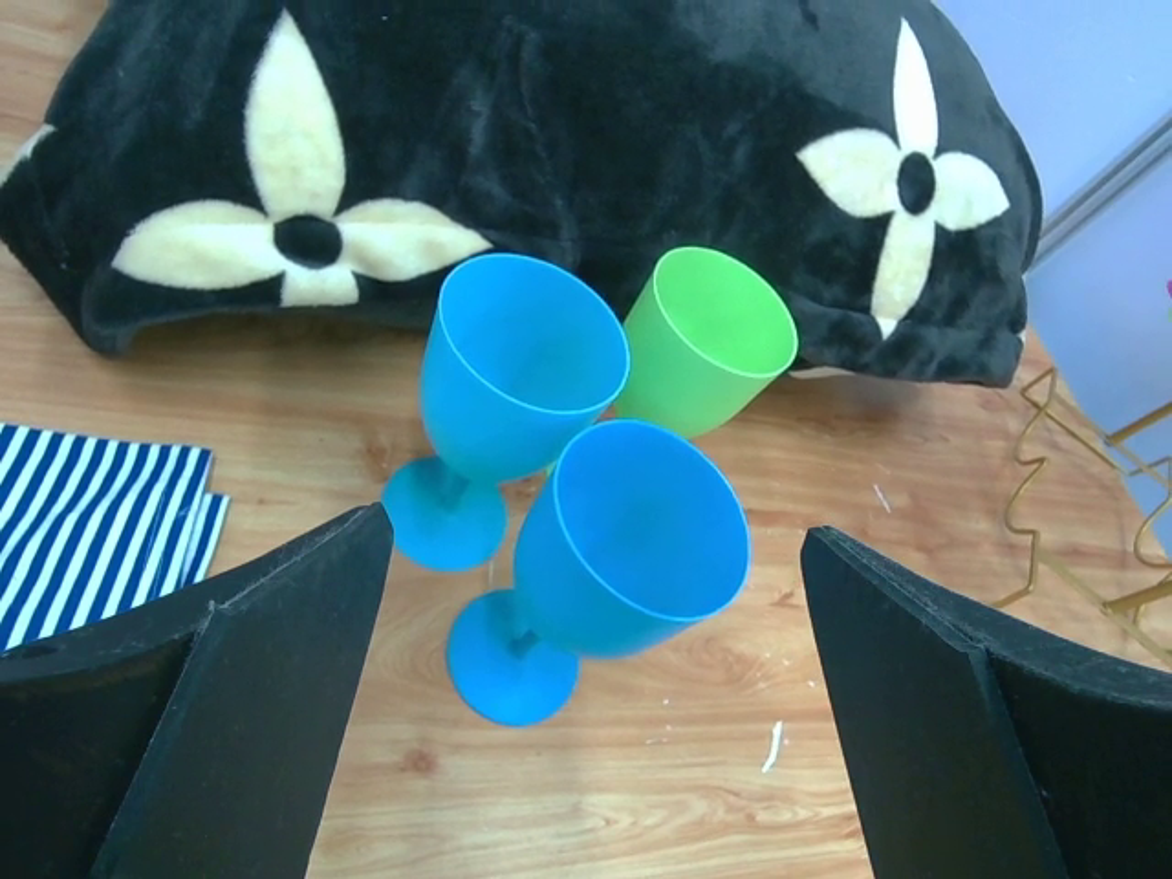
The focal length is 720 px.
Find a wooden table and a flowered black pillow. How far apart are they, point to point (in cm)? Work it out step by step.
Wooden table: pixel (779, 806), depth ≈ 40.4 cm
Flowered black pillow: pixel (605, 127), depth ≈ 36.8 cm
Offset across the image ≈ 38.3 cm
Depth offset = 40.4 − 36.8 = 3.6 cm
Distance = √(offset across the image² + depth offset²) = √(38.3² + 3.6²) = 38.5 cm
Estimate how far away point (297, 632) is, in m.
0.107
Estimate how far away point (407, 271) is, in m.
0.356
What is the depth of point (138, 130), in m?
0.308
